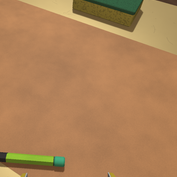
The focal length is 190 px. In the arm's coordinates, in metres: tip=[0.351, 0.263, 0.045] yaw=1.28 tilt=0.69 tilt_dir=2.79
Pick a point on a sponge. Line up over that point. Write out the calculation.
Sponge: pixel (109, 3)
Where the gripper would land if lowered straight down: (67, 176)
Error right in the picture ≈ 0.072 m
Error up in the picture ≈ 0.241 m
Picture right, in the arm's axes = (cos(yaw), sin(yaw)) = (cos(1.28), sin(1.28)) = (0.287, 0.958)
Picture up, in the arm's axes = (-sin(yaw), cos(yaw)) = (-0.958, 0.287)
Move = error right · picture right + error up · picture up = 0.072 · (0.287, 0.958) + 0.241 · (-0.958, 0.287) = (-0.210, 0.138) m
New position = tip + move = (0.351, 0.263) + (-0.210, 0.138) = (0.141, 0.401) m
Distance to move = √((-0.210)² + 0.138²) = 0.251 m
Lined up before moving (within 0.02 m)? 0.251 ≥ 0.02, so no
